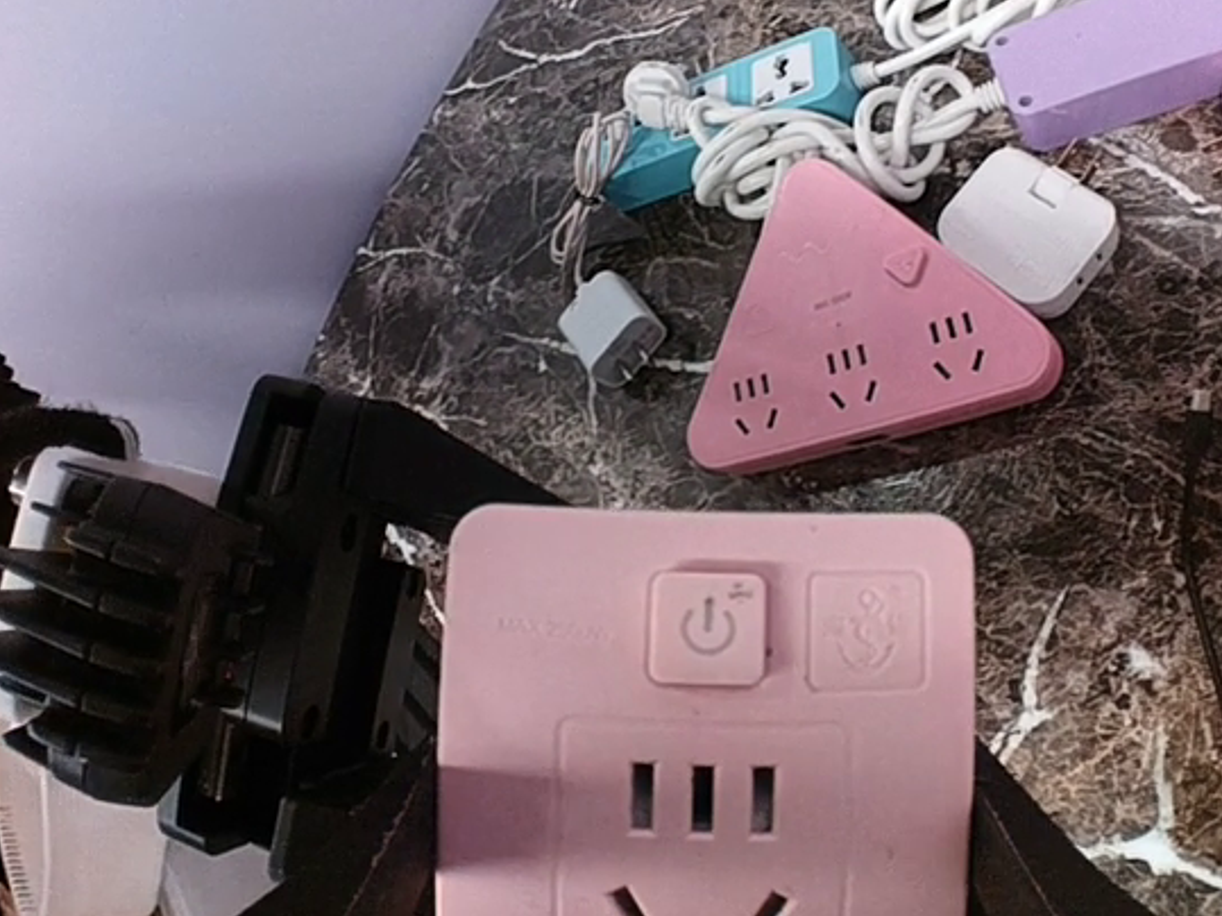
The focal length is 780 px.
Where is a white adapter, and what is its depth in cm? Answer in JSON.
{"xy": [1023, 218], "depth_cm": 28.3}
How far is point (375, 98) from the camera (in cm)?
63.9
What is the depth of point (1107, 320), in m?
0.27
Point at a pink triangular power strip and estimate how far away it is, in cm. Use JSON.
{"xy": [867, 336], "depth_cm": 28.5}
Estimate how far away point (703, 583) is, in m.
0.08
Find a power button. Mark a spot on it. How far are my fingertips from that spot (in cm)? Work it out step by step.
Where the fingertips would meet: pixel (705, 772), depth ≈ 9.4 cm
Power button: pixel (706, 615), depth ≈ 7.7 cm
Forward = object depth - fingertip depth = 7.7 - 9.4 = -1.7 cm
Right of the fingertips ≈ 0.0 cm
Down from the fingertips ≈ -2.8 cm
Straight-line distance = sqrt(forward^2 + right^2 + down^2) = sqrt((-1.7)^2 + 0.0^2 + (-2.8)^2) = 3.3 cm
